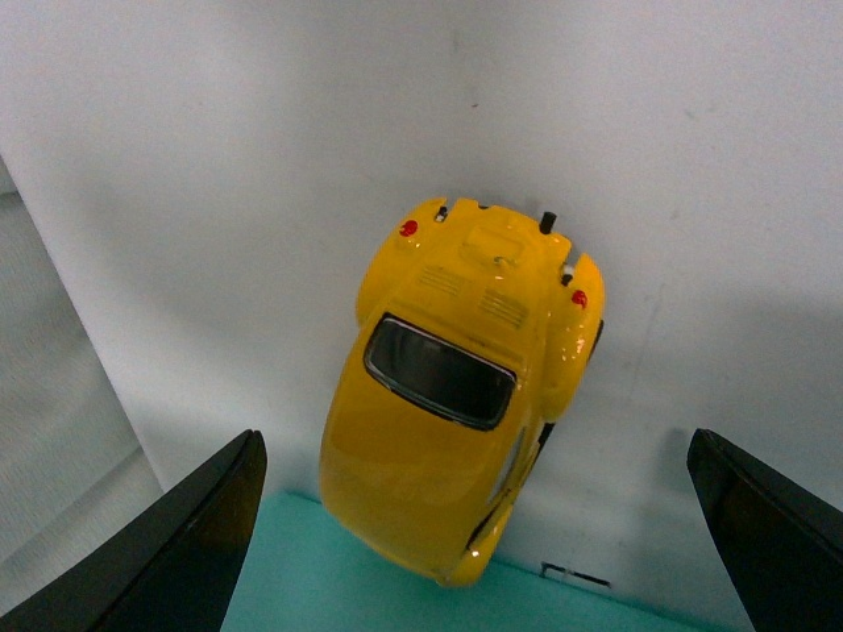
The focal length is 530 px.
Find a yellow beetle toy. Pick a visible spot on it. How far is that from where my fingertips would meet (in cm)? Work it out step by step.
Where the fingertips would meet: at (467, 434), depth: about 10.2 cm
Yellow beetle toy: at (464, 387), depth: about 8.0 cm
Forward = object depth - fingertip depth = 8.0 - 10.2 = -2.2 cm
Right of the fingertips: about -0.2 cm
Down from the fingertips: about -1.2 cm
Straight-line distance = sqrt(forward^2 + right^2 + down^2) = sqrt((-2.2)^2 + (-0.2)^2 + (-1.2)^2) = 2.5 cm
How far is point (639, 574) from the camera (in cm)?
13.6
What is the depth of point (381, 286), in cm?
9.2
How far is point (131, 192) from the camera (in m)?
0.140
